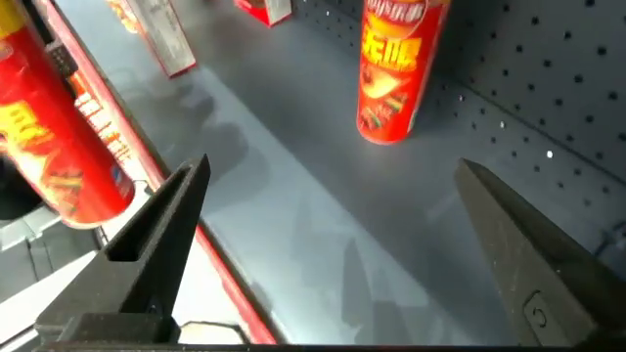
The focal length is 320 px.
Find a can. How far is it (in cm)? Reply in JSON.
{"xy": [403, 22], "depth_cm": 23.8}
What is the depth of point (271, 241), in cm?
32.1
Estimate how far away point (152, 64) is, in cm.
47.0
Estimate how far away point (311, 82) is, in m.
0.43
